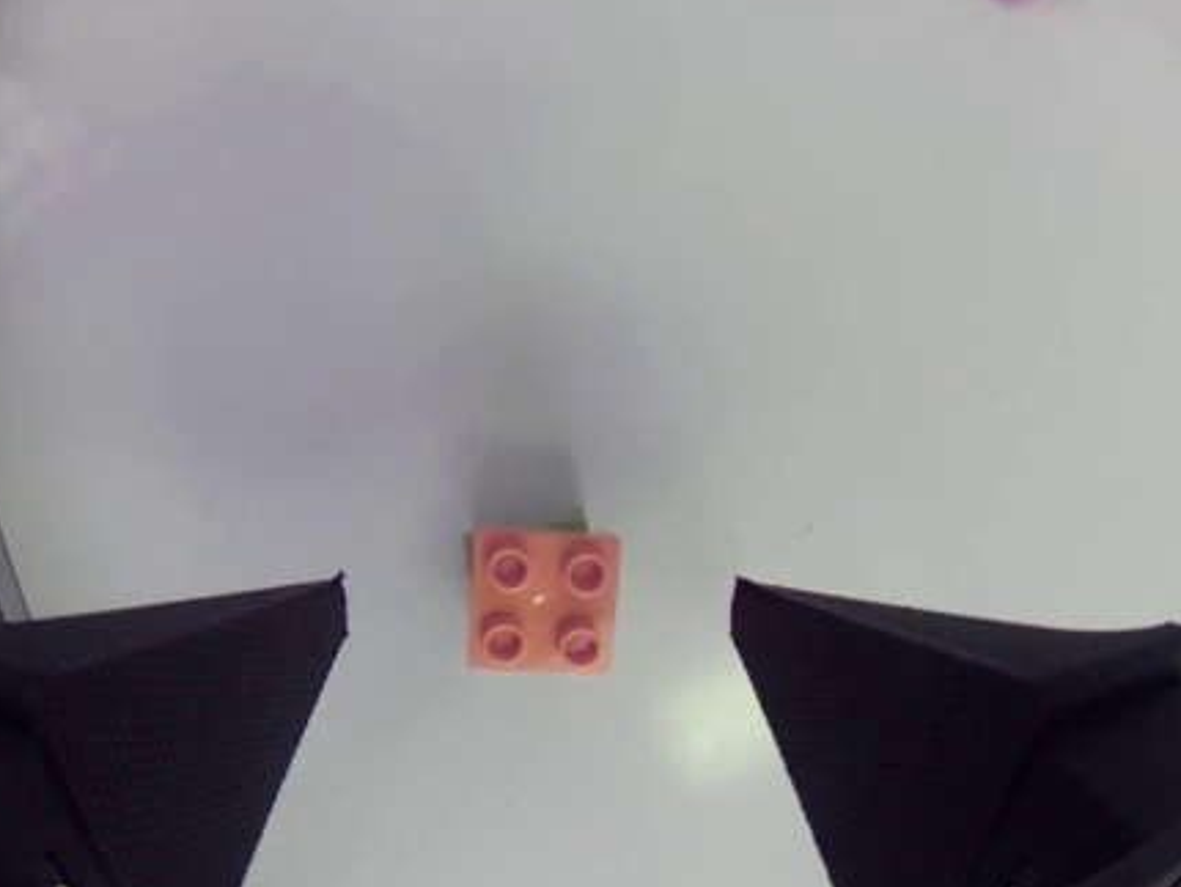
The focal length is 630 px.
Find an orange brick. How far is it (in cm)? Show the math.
Position in the image: (545, 602)
Edge pixels: (471, 597), (614, 602)
Apparent span = √((614 − 471)² + (602 − 597)²) = 143 px
Real span ≈ 3.1 cm
Depth = focal length × real span / apparent span = 630 × 3.1 / 143 = 13.7 cm
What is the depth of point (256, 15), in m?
0.179
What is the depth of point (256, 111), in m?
0.178
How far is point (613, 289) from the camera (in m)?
0.172
